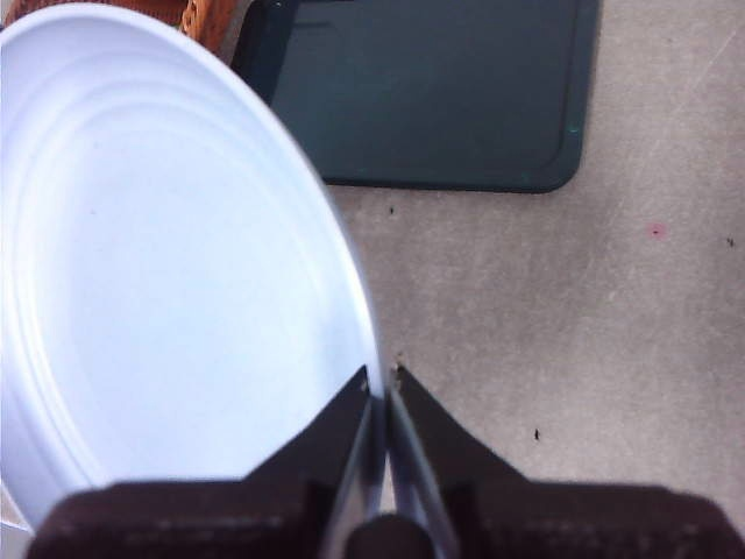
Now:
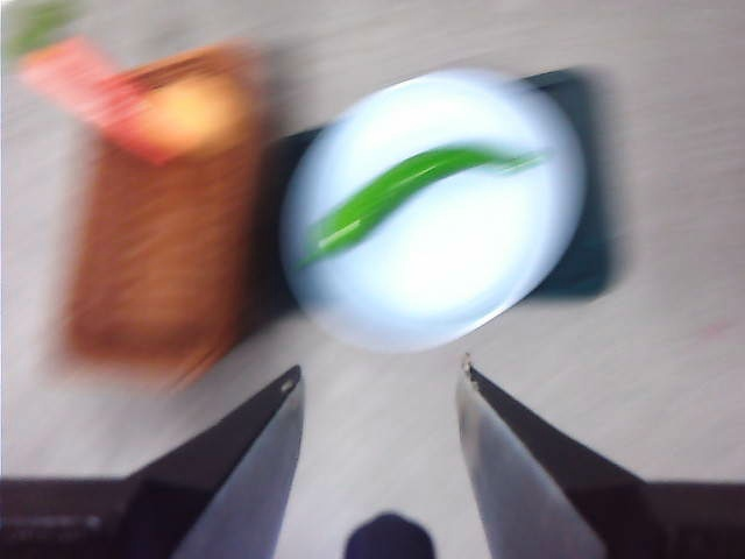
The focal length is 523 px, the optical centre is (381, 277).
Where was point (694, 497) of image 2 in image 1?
on the gripper
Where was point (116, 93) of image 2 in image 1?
out of view
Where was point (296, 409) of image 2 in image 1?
on the gripper
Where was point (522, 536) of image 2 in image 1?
on the gripper
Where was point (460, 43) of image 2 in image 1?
out of view
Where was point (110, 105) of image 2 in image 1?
out of view
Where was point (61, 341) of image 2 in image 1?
out of view
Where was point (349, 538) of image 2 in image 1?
hidden
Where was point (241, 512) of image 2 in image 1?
on the gripper
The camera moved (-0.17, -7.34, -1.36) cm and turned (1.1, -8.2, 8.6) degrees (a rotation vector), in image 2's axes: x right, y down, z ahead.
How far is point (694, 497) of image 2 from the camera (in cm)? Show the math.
Match in image 1: it moves with the camera, so can't triangulate
Depth ~ 5.6 cm
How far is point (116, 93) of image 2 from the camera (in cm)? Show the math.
Match in image 1: out of view, so can't triangulate
Depth ~ 45.1 cm
